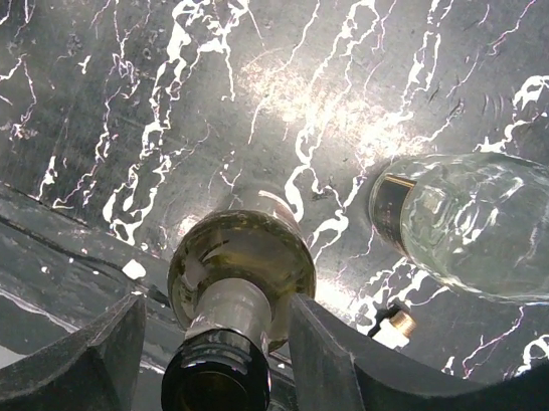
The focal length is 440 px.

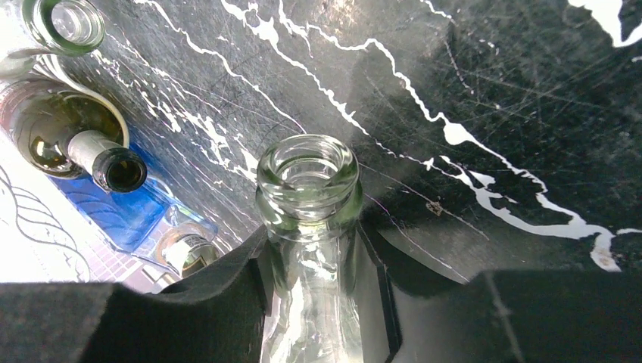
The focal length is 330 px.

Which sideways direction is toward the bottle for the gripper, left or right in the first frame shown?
right
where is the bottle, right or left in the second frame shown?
left
